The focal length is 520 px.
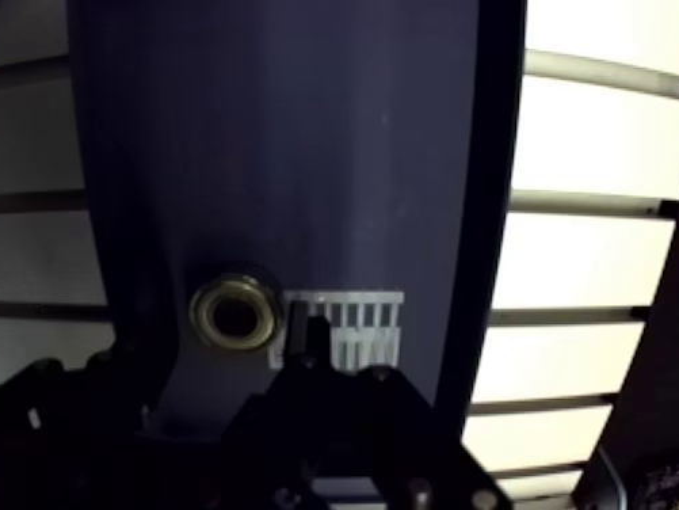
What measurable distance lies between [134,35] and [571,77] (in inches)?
5.82

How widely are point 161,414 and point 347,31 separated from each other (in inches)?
6.72

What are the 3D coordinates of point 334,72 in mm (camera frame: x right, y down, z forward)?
(-1, -56, 152)

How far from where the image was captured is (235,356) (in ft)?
0.640

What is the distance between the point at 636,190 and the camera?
0.177 meters

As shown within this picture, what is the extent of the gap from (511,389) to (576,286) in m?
0.056

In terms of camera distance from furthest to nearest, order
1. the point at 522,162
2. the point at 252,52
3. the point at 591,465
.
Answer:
the point at 591,465
the point at 522,162
the point at 252,52

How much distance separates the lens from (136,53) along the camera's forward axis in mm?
147

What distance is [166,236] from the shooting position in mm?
174

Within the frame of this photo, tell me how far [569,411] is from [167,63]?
0.229 meters

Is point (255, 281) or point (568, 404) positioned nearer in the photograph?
point (255, 281)

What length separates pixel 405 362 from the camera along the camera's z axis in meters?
0.200

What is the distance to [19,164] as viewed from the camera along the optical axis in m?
0.166

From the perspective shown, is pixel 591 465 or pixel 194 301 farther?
pixel 591 465

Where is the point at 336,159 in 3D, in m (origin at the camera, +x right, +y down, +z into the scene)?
(-0.001, -0.030, 0.165)

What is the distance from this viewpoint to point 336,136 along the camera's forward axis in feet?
0.529

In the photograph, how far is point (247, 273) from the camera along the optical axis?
17.6 cm

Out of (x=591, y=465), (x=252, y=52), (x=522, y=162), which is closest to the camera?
(x=252, y=52)

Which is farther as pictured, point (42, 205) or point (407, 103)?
point (42, 205)

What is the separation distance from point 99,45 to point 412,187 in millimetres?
113

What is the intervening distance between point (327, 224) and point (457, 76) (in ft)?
0.213

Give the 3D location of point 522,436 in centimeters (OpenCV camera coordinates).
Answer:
(9.0, 8.8, 23.3)

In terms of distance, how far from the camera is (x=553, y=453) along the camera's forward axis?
0.789 ft
